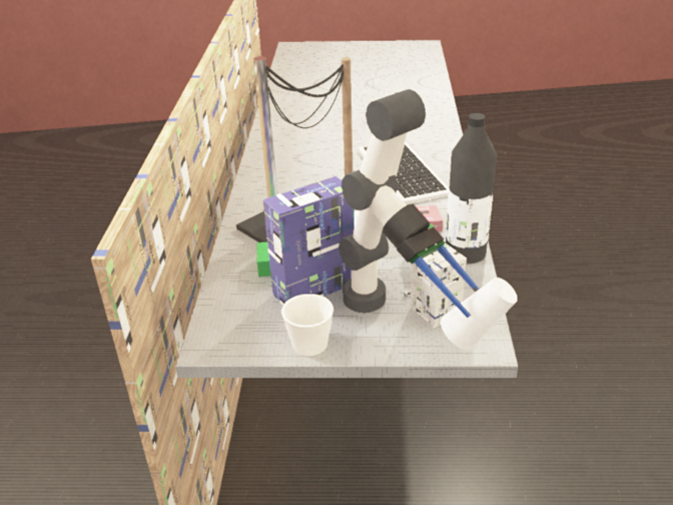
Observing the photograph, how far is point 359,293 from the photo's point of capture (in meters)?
1.37

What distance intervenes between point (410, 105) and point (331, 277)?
1.415 ft

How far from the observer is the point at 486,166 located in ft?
4.48

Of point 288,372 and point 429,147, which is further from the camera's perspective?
point 429,147

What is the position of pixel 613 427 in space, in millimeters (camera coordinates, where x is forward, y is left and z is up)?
(2089, -811, -512)

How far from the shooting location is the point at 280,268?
4.398 ft

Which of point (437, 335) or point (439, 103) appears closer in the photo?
point (437, 335)

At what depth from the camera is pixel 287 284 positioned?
4.429 feet

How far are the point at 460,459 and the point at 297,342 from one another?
96.1 centimetres

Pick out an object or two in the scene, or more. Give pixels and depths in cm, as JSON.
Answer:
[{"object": "box", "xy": [430, 294], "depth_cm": 130.3}, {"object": "cup", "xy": [307, 315], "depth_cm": 131.2}, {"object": "bottle", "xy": [471, 191], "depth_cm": 139.4}]

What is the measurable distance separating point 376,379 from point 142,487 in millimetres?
760

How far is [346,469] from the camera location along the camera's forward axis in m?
2.00

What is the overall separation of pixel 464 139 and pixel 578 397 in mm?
1167

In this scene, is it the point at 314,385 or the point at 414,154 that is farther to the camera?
the point at 314,385

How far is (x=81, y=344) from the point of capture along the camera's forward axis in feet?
8.12

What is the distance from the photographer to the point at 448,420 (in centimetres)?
213.5

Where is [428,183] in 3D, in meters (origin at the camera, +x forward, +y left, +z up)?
(1.739, -0.222, 0.166)

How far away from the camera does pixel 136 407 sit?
1.32 meters
